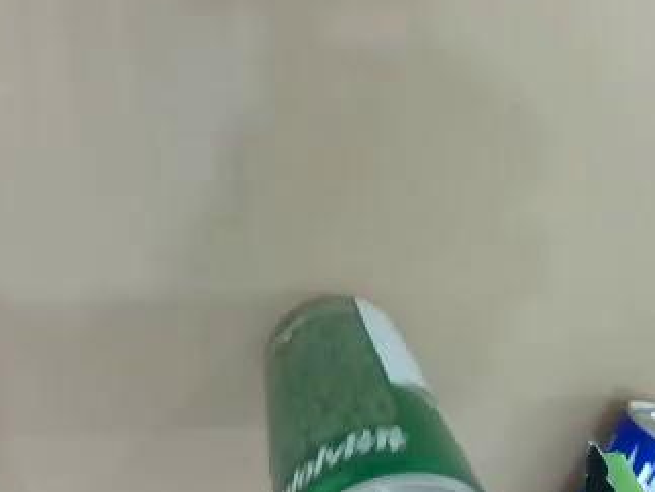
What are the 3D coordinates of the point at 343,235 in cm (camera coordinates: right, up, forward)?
(0.6, 0.4, 26.3)

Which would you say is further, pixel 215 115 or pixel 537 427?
pixel 537 427

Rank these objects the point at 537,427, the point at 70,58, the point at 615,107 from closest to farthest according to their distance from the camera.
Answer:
the point at 70,58 → the point at 615,107 → the point at 537,427

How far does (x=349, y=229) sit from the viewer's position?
26.3 cm

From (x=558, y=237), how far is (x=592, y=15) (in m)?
0.085

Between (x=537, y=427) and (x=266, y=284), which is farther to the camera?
(x=537, y=427)

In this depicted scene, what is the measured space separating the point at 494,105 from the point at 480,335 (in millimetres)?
88

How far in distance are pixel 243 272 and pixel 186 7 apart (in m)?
0.095

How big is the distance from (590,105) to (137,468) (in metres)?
0.224

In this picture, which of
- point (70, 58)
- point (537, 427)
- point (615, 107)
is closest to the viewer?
point (70, 58)

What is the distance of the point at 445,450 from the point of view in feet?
0.524

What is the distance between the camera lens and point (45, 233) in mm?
251

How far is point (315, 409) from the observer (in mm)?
184

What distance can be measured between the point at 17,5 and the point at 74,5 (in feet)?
0.068

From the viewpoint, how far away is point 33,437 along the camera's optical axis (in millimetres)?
269

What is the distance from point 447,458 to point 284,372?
8.0 cm

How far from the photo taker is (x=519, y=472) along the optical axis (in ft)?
0.973

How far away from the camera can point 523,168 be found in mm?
264

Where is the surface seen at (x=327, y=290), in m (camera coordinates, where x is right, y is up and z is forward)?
(0.000, -0.016, 0.268)

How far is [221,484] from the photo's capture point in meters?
0.283

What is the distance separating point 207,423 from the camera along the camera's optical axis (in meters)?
0.275

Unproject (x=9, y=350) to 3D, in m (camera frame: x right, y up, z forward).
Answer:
(-0.120, -0.038, 0.259)
